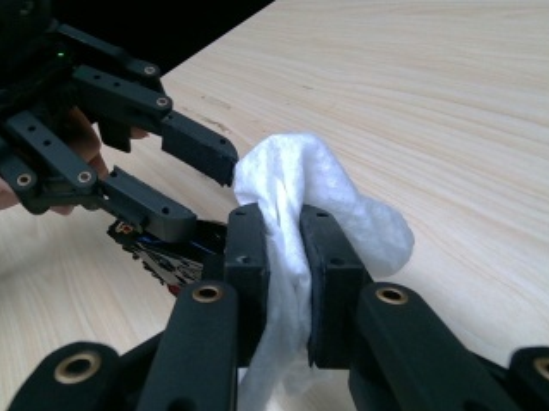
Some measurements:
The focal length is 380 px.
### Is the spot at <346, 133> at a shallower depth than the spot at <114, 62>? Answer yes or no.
no

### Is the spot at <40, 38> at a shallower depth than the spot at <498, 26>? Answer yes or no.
yes

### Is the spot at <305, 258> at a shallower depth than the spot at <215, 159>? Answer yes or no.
yes

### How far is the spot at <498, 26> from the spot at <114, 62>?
12.1 inches or so.

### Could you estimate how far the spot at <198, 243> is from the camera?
6.3 inches, roughly.

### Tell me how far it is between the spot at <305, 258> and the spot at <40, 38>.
I'd say 6.9 inches.

